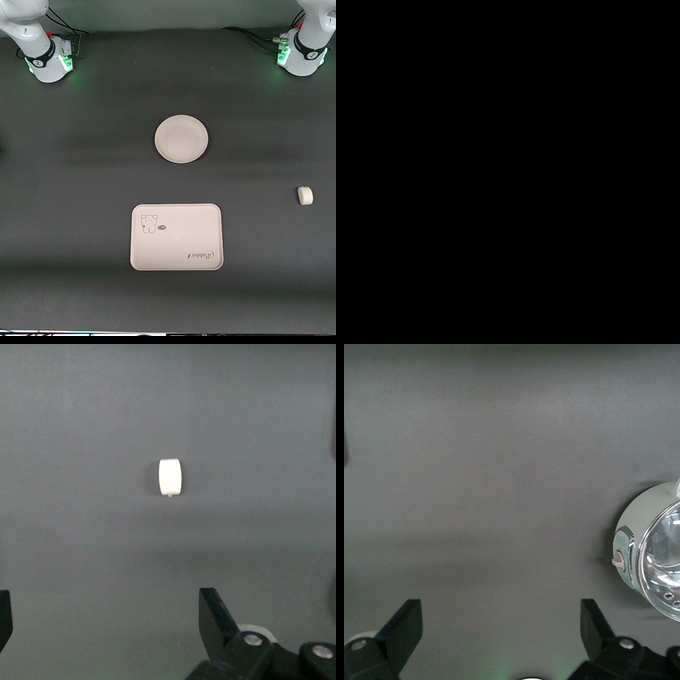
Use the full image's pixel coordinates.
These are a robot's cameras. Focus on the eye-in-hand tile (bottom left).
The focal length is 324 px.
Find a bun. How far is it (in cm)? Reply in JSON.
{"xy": [169, 478], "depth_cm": 55.6}
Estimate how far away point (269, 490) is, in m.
0.587
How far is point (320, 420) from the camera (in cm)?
56.3
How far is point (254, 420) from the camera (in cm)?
56.7
